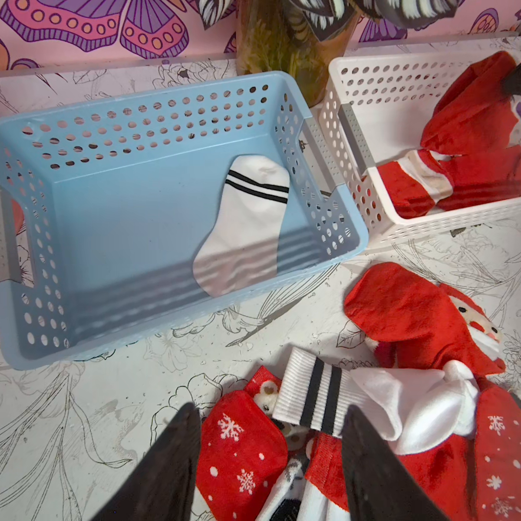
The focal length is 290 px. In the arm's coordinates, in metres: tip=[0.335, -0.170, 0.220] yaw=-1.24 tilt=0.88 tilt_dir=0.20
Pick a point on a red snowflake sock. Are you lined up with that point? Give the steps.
Red snowflake sock: at (239, 450)
Where the gripper would land if lowered straight down: (239, 400)
Gap right in the picture ≈ 0.001 m
Gap up in the picture ≈ -0.036 m
Picture right, in the arm's axes = (cos(yaw), sin(yaw)) = (cos(-1.24), sin(-1.24)) = (0.325, -0.946)
Picture up, in the arm's axes = (-sin(yaw), cos(yaw)) = (0.946, 0.325)
Move = gap right * picture right + gap up * picture up = 0.001 * (0.325, -0.946) + (-0.036) * (0.946, 0.325) = (-0.034, -0.013) m
New position = tip + move = (0.335, -0.170) + (-0.034, -0.013) = (0.301, -0.183) m
Length of the move = sqrt((-0.034)^2 + (-0.013)^2) = 0.036 m
Lined up (within 0.02 m)? 0.036 >= 0.02, so no
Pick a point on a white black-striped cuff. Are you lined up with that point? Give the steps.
White black-striped cuff: at (314, 397)
Where the gripper would land if lowered straight down: (239, 400)
Gap right in the picture ≈ 0.065 m
Gap up in the picture ≈ 0.003 m
Picture right, in the arm's axes = (cos(yaw), sin(yaw)) = (cos(-1.24), sin(-1.24)) = (0.325, -0.946)
Picture up, in the arm's axes = (-sin(yaw), cos(yaw)) = (0.946, 0.325)
Move = gap right * picture right + gap up * picture up = 0.065 * (0.325, -0.946) + 0.003 * (0.946, 0.325) = (0.024, -0.061) m
New position = tip + move = (0.335, -0.170) + (0.024, -0.061) = (0.359, -0.231) m
Length of the move = sqrt(0.024^2 + (-0.061)^2) = 0.066 m
Lined up (within 0.02 m)? 0.066 >= 0.02, so no
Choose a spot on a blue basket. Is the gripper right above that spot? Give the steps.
Blue basket: at (140, 97)
Where the gripper would land if lowered straight down: (239, 400)
Gap right in the picture ≈ -0.111 m
Gap up in the picture ≈ 0.255 m
Picture right, in the arm's axes = (cos(yaw), sin(yaw)) = (cos(-1.24), sin(-1.24)) = (0.325, -0.946)
Picture up, in the arm's axes = (-sin(yaw), cos(yaw)) = (0.946, 0.325)
Move = gap right * picture right + gap up * picture up = -0.111 * (0.325, -0.946) + 0.255 * (0.946, 0.325) = (0.205, 0.188) m
New position = tip + move = (0.335, -0.170) + (0.205, 0.188) = (0.540, 0.018) m
Length of the move = sqrt(0.205^2 + 0.188^2) = 0.278 m
Lined up (within 0.02 m)? 0.278 >= 0.02, so no
